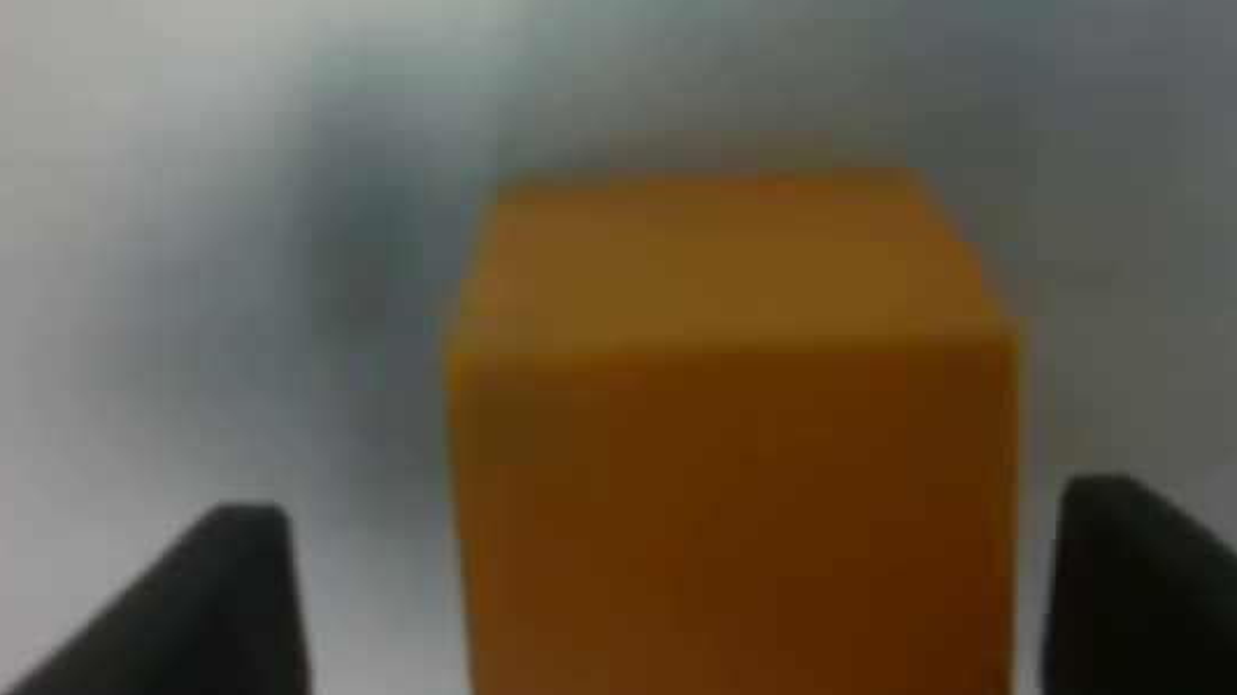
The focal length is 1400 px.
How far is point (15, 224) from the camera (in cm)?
12.7
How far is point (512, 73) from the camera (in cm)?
12.3
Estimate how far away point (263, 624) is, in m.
0.108
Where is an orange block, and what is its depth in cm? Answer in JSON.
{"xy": [735, 400], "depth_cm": 9.4}
